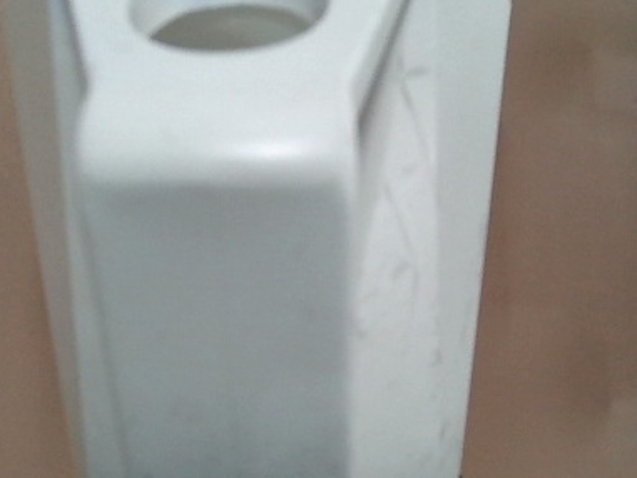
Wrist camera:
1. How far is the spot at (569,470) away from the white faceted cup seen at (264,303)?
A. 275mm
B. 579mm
B. 579mm
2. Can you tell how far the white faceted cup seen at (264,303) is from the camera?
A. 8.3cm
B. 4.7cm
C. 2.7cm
A. 8.3cm
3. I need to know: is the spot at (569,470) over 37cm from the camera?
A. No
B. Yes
B. Yes
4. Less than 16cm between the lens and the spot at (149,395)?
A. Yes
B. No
A. Yes
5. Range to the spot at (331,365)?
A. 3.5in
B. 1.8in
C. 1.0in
A. 3.5in
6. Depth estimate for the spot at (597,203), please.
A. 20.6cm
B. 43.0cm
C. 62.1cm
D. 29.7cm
C. 62.1cm
